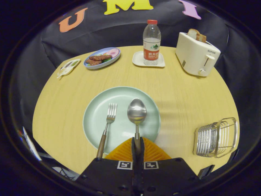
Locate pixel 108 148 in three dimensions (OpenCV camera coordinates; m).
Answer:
(-0.058, 0.142, 0.175)

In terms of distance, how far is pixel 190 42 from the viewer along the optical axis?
0.179m

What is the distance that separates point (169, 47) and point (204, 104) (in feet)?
1.544

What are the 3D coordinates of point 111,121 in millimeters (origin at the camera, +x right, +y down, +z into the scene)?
(-50, 70, 218)

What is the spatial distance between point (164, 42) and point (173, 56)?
268 mm

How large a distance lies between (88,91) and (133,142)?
27.0cm

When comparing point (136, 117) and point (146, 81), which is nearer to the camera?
point (136, 117)

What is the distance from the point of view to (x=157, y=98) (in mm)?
246

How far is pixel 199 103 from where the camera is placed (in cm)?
21.3

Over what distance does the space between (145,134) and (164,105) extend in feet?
0.341

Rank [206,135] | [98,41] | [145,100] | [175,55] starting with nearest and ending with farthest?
[206,135] → [145,100] → [175,55] → [98,41]

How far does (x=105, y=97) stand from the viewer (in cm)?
25.4

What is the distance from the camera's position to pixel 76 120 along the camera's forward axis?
24.0 centimetres

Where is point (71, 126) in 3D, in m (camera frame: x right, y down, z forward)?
(-0.202, 0.107, 0.229)

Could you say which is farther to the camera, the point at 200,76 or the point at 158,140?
the point at 200,76

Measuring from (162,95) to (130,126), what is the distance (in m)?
0.141

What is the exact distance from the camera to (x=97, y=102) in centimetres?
24.4

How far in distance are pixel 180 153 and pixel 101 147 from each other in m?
0.193

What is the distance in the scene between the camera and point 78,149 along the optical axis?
0.182m

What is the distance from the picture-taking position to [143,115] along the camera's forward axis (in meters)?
0.167

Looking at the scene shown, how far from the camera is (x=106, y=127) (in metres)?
0.197

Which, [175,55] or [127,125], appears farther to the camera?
[175,55]

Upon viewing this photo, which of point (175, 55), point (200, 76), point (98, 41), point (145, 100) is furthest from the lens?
point (98, 41)
